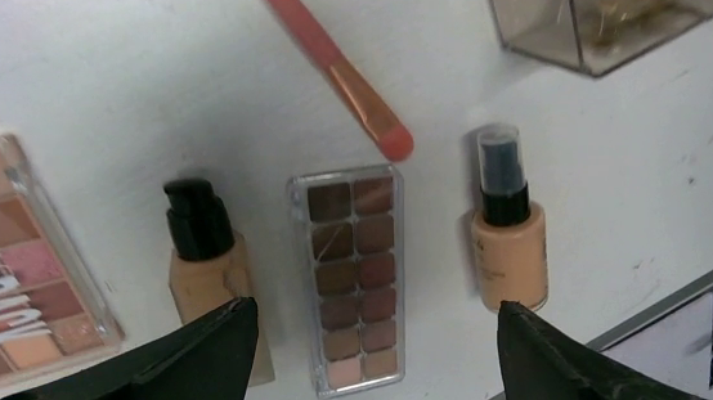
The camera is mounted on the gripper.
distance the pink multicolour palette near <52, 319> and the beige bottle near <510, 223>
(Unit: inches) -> 8.2 inches.
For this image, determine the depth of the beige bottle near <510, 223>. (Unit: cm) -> 24.2 centimetres.
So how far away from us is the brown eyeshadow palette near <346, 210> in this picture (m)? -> 0.236 metres.
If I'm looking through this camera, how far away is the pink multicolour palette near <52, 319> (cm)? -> 21.4 centimetres.
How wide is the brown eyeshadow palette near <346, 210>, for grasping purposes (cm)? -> 5.0 centimetres.
